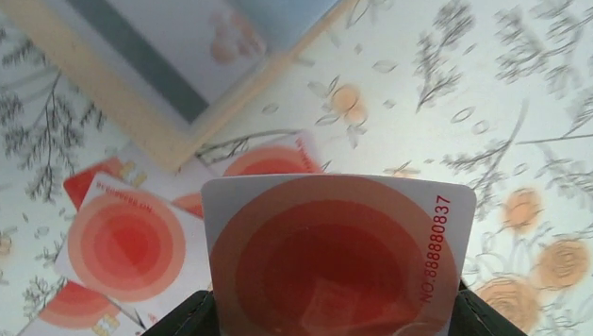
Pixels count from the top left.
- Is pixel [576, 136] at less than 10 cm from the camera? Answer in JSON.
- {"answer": false}
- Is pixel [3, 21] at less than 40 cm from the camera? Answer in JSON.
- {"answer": true}
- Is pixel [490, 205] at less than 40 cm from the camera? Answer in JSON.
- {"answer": true}
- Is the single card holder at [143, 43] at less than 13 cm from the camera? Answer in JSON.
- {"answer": false}
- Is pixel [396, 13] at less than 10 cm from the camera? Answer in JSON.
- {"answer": false}
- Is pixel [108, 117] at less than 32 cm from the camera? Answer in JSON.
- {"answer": true}
